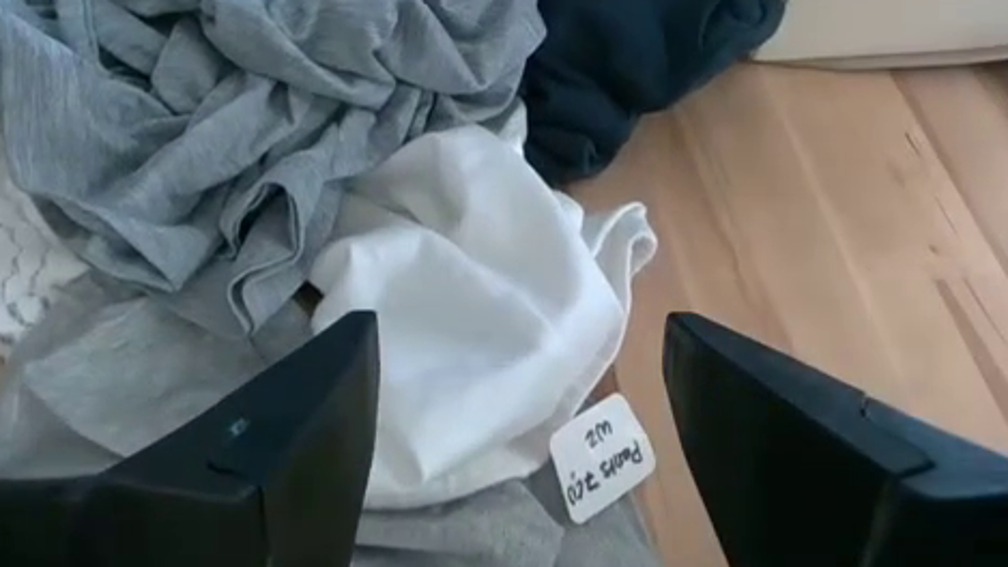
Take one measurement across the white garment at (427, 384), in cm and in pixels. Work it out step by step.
True size ≈ 13.1 cm
Edge pixels: (370, 505), (531, 170)
Size in pixels = sqrt((531 - 370)^2 + (505 - 170)^2) = 372 px
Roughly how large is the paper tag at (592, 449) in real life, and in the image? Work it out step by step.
True size ≈ 3.6 cm
Edge pixels: (572, 419), (622, 494)
Size in pixels = sqrt((622 - 572)^2 + (494 - 419)^2) = 90 px
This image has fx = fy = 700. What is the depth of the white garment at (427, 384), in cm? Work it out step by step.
Depth = focal length * true size / size in pixels = 700 * 13.1 / 372 = 24.7 cm
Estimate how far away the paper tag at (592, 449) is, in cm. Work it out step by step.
Depth = focal length * true size / size in pixels = 700 * 3.6 / 90 = 28.0 cm
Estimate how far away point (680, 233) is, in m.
0.350
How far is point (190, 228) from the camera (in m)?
0.251
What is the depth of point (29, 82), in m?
0.242
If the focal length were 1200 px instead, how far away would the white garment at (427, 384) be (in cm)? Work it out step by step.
Depth = focal length * true size / size in pixels = 1200 * 13.1 / 372 = 42.3 cm
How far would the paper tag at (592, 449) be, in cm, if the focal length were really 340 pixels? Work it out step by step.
Depth = focal length * true size / size in pixels = 340 * 3.6 / 90 = 13.6 cm
